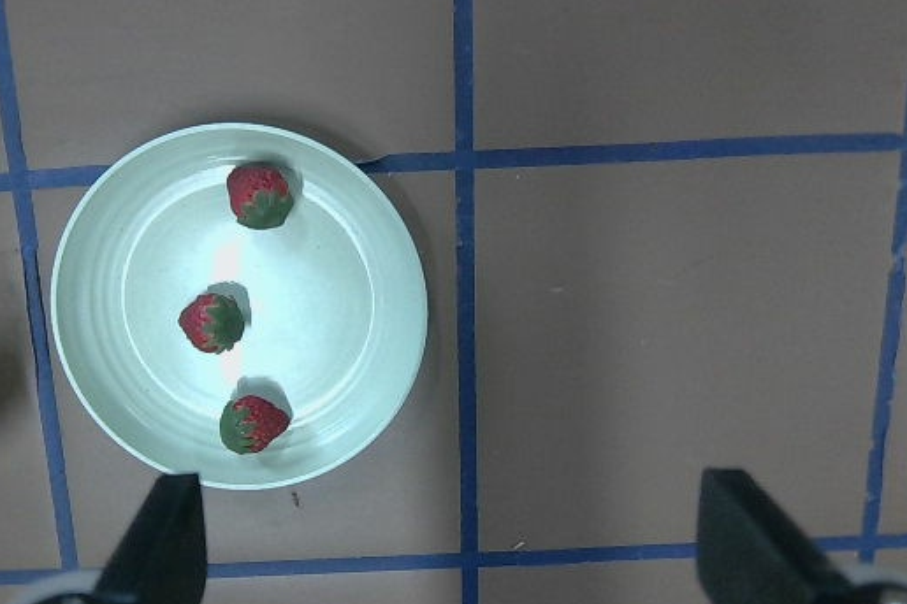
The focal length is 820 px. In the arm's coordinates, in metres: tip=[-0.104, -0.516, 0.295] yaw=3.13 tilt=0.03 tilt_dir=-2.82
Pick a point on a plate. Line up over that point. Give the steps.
Plate: pixel (370, 285)
Going straight down, the gripper lands at: (411, 262)
Offset right in the picture ≈ -0.022 m
Offset up in the picture ≈ -0.014 m
Picture right, in the arm's axes = (cos(yaw), sin(yaw)) = (cos(3.13), sin(3.13)) = (-1.000, 0.012)
Picture up, in the arm's axes = (-sin(yaw), cos(yaw)) = (-0.012, -1.000)
Move = offset right * picture right + offset up * picture up = -0.022 * (-1.000, 0.012) + (-0.014) * (-0.012, -1.000) = (0.022, 0.014) m
Goal = tip + move = (-0.104, -0.516) + (0.022, 0.014) = (-0.082, -0.502) m
Length of the move = sqrt(0.022^2 + 0.014^2) = 0.026 m
Already lined up (within 0.02 m)? 0.026 >= 0.02, so no
